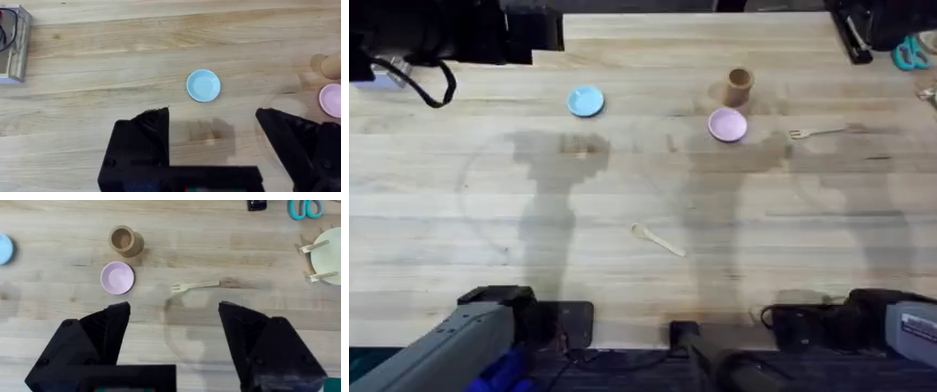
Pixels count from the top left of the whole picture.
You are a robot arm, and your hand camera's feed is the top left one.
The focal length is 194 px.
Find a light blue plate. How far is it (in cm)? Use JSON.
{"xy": [203, 84], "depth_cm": 46.4}
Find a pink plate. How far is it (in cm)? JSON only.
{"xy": [332, 99], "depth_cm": 45.5}
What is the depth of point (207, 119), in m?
0.450
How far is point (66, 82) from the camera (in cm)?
47.0
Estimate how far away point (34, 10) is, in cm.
51.3
